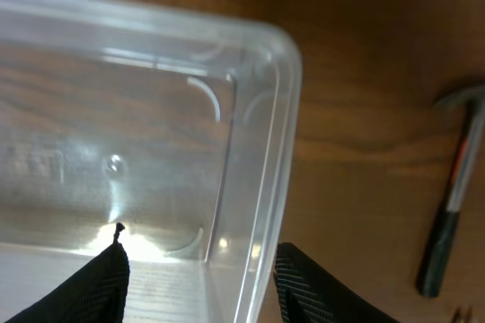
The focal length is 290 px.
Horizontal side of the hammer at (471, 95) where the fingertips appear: left
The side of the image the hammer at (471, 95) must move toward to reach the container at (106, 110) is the left.
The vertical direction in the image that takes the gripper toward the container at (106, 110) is up.
